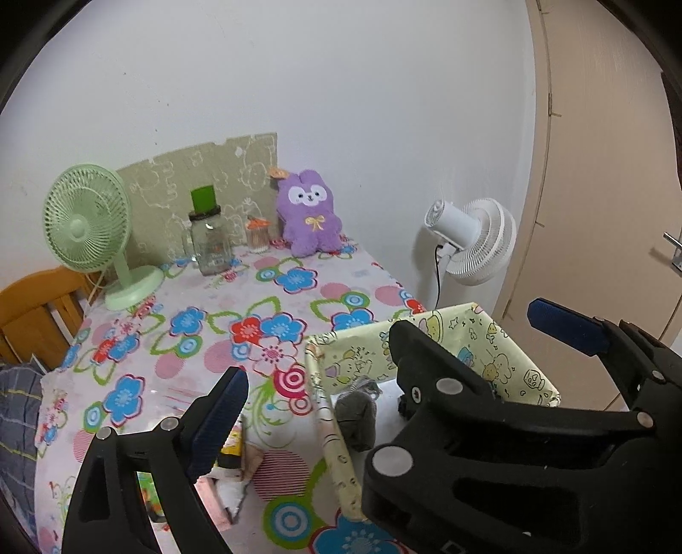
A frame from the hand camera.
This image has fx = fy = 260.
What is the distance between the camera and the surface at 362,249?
Approx. 609 millimeters
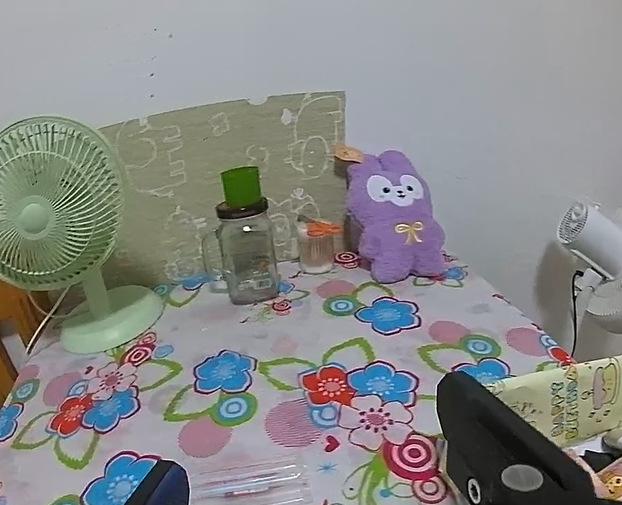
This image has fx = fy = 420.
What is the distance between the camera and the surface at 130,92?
Approx. 587 millimeters
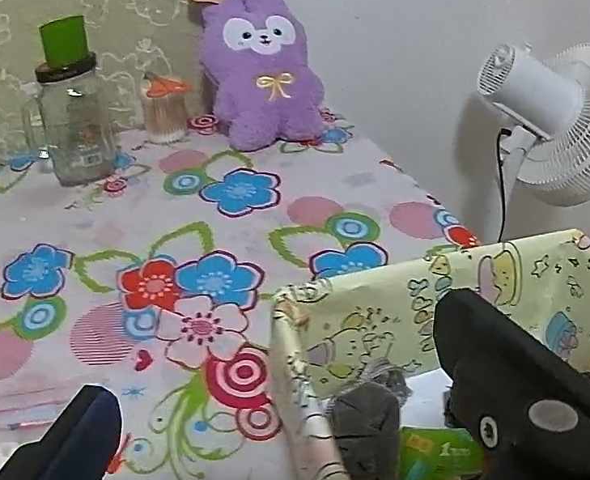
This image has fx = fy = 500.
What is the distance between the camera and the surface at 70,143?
Approx. 501 millimeters
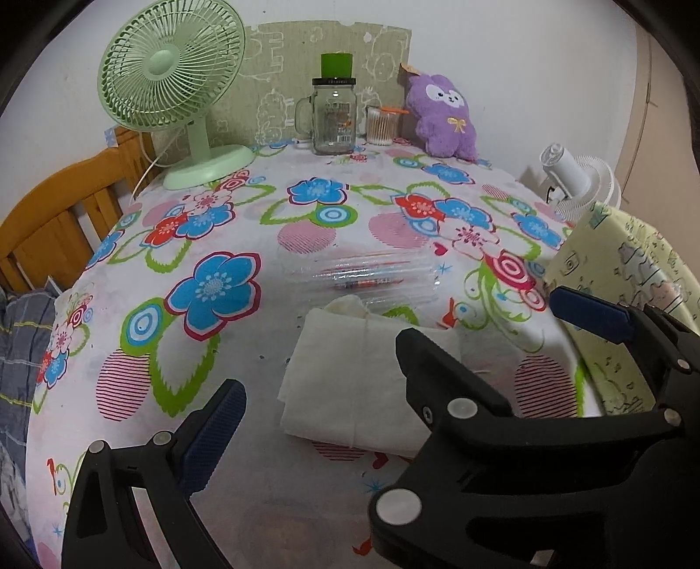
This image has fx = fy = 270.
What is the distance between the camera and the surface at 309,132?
Approx. 473 millimeters
